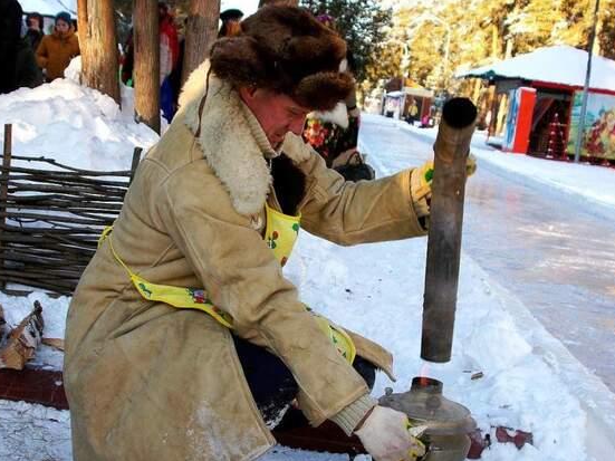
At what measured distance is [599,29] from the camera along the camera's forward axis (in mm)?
38996

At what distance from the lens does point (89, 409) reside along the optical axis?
2.21 meters

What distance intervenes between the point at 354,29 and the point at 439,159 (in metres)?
25.2

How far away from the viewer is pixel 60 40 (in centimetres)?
1039

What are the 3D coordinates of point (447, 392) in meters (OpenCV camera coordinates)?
(0.59, 0.68, 3.70)

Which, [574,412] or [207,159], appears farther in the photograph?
[574,412]

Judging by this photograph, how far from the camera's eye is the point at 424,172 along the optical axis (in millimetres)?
2491

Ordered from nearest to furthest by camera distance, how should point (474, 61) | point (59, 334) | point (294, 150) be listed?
point (294, 150), point (59, 334), point (474, 61)

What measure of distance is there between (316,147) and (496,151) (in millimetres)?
21557

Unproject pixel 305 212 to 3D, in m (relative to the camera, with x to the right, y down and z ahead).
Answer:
(-0.01, -0.05, 2.70)

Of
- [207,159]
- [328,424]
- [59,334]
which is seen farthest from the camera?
[59,334]

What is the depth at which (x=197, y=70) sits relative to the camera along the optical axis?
243 cm

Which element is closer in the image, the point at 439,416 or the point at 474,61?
the point at 439,416

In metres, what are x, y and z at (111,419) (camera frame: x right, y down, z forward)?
(-0.49, 0.47, 2.19)

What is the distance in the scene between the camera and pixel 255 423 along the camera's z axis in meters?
2.08

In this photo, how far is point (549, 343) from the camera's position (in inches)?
180

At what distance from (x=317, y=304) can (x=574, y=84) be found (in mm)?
22876

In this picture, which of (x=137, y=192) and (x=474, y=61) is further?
(x=474, y=61)

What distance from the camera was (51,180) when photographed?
4149mm

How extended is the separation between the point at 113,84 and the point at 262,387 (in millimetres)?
5680

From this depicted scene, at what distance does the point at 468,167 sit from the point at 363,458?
4.12 ft

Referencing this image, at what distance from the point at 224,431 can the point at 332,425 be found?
1.11 metres

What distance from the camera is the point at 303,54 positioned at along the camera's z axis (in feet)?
6.80
